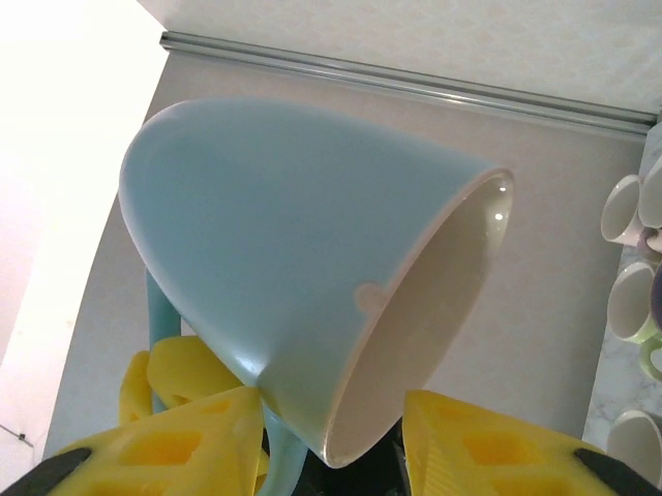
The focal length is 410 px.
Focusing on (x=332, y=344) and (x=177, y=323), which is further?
(x=177, y=323)

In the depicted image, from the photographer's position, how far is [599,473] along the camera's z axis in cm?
5.7

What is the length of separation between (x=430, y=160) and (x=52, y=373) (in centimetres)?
255.2

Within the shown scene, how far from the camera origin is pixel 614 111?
70.6cm

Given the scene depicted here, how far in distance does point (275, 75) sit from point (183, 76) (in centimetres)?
20.2

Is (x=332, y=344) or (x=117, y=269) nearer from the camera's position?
(x=332, y=344)

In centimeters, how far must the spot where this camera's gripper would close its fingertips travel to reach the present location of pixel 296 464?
3.8

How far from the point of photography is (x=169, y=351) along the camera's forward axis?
0.123m

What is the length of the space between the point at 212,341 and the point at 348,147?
5.4 centimetres

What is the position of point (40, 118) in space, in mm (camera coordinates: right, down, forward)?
(-1354, -622, 1882)

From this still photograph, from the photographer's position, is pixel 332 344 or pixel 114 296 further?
pixel 114 296

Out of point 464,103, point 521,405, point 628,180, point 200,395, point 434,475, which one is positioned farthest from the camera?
point 464,103

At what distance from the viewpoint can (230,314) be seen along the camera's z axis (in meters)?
0.086

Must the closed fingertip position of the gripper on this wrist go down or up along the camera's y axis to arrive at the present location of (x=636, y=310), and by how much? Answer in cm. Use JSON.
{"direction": "down", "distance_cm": 2.6}

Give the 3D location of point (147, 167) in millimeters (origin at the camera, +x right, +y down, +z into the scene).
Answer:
(-50, -23, 110)

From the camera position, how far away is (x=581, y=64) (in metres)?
0.615

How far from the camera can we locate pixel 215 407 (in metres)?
0.080

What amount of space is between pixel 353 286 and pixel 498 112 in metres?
0.796

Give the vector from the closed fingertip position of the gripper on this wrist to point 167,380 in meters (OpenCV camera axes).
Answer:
(-0.048, 0.001, 0.024)

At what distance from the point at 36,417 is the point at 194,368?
2575 millimetres

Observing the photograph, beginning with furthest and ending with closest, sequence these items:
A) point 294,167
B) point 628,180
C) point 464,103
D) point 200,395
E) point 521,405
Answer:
1. point 464,103
2. point 521,405
3. point 628,180
4. point 200,395
5. point 294,167

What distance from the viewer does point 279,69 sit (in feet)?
2.705

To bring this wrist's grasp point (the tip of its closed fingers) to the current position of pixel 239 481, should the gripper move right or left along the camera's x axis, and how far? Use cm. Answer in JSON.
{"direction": "left", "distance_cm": 1.7}

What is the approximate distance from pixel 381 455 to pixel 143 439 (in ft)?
0.342

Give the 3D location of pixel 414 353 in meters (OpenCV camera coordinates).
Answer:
(0.029, 0.036, 0.142)

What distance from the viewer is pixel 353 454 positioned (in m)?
0.116

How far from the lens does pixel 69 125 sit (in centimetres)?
186.6
